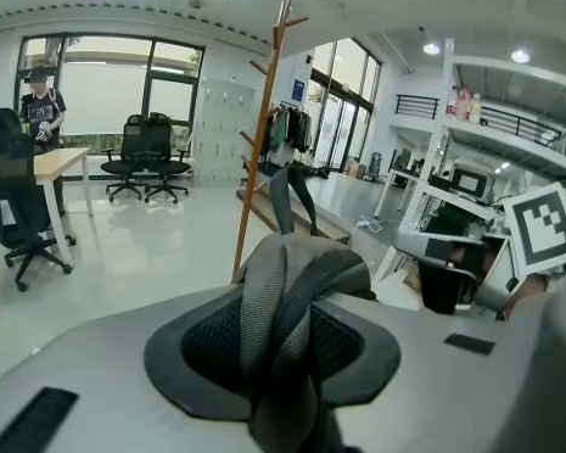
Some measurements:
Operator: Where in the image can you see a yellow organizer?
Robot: I can't answer that: there isn't a yellow organizer in the photo.
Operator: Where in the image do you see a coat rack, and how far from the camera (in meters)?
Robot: (257,145), 0.7 m
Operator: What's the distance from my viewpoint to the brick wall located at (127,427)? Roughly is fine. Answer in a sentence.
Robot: This photo doesn't show any brick wall.
